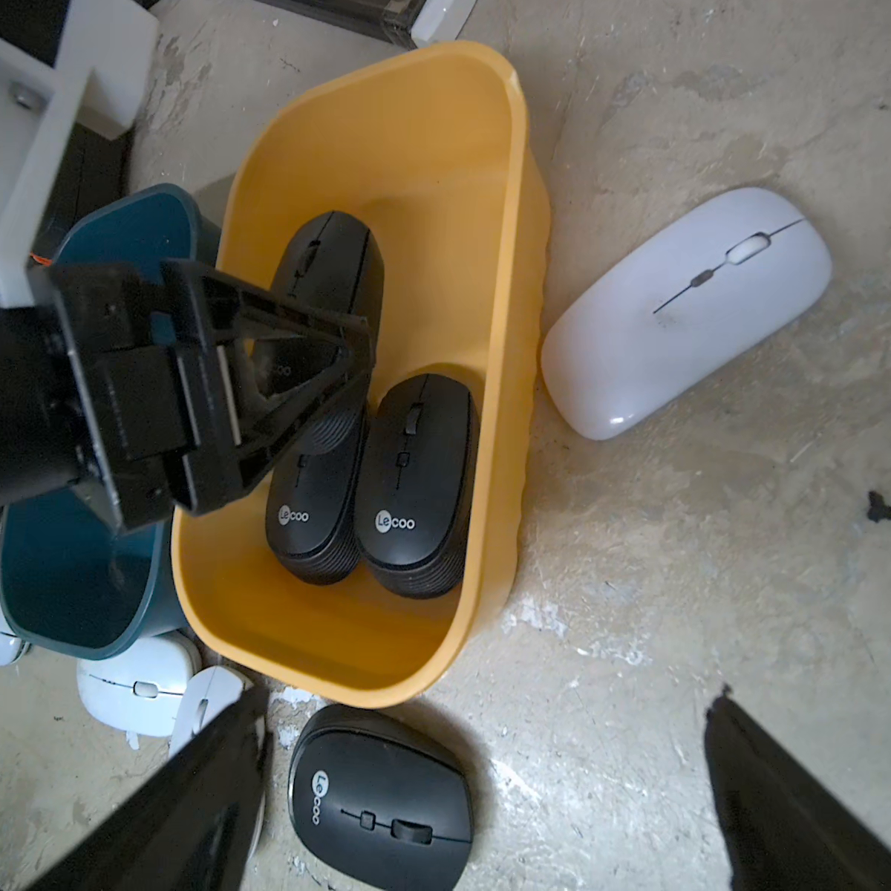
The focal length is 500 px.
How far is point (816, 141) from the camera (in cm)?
19.8
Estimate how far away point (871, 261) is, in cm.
18.4
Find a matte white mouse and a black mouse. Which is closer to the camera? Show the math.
Matte white mouse: pixel (733, 270), depth ≈ 18.3 cm
Black mouse: pixel (382, 814), depth ≈ 21.3 cm
Comparison: 18.3 < 21.3
Closer: matte white mouse
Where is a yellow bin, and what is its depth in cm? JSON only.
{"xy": [401, 146], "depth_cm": 26.0}
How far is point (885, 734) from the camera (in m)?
0.164
